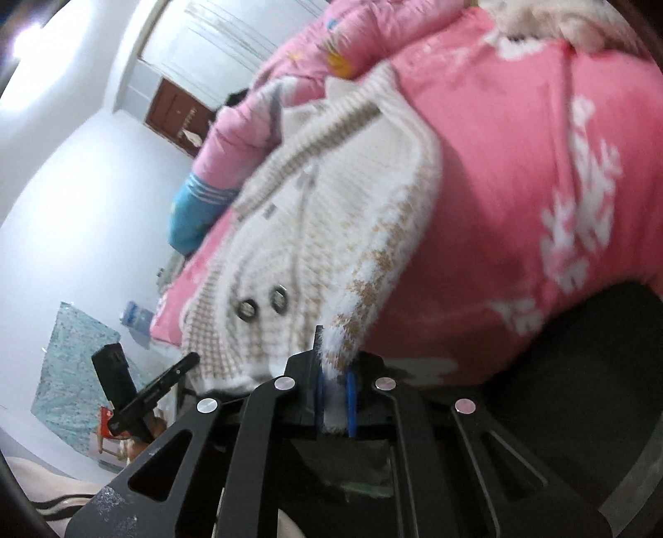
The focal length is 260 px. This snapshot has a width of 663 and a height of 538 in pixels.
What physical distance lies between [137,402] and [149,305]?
2.356m

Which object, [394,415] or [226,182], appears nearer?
[394,415]

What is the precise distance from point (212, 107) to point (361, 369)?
307.8 cm

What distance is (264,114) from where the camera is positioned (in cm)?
77.7

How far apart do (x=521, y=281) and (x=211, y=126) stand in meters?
1.750

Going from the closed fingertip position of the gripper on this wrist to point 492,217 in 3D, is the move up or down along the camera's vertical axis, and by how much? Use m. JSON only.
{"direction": "up", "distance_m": 0.071}

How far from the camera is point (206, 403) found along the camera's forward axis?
6.7 cm

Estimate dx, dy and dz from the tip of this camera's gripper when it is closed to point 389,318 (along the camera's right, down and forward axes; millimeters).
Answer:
(33, -6, 38)

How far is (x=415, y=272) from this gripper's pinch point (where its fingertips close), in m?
0.073

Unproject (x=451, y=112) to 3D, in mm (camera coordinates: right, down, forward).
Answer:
(116, -164, 207)

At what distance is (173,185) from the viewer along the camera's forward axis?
242.5cm

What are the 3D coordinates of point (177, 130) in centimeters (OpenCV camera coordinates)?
(-199.1, -175.7, 232.0)

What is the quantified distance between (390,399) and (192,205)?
1.109 m

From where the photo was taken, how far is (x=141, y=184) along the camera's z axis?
6.884ft

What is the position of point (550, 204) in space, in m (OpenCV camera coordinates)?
(0.123, -0.039, 0.106)

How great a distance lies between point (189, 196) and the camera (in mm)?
905

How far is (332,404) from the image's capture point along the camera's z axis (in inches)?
3.30

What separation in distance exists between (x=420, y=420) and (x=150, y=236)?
9.450 feet

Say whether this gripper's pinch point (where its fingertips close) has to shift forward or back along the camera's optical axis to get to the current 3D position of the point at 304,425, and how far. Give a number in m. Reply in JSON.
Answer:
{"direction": "back", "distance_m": 0.063}

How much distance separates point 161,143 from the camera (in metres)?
2.348

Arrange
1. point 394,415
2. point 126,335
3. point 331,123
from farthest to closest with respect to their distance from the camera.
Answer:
point 126,335 → point 331,123 → point 394,415

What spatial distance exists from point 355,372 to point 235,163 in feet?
3.287

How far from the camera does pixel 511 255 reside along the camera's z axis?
0.419 ft

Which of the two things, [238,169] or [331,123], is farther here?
[238,169]

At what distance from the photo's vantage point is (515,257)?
0.126 metres

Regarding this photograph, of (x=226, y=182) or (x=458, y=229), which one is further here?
(x=226, y=182)

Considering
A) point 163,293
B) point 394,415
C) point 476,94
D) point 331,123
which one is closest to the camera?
point 394,415
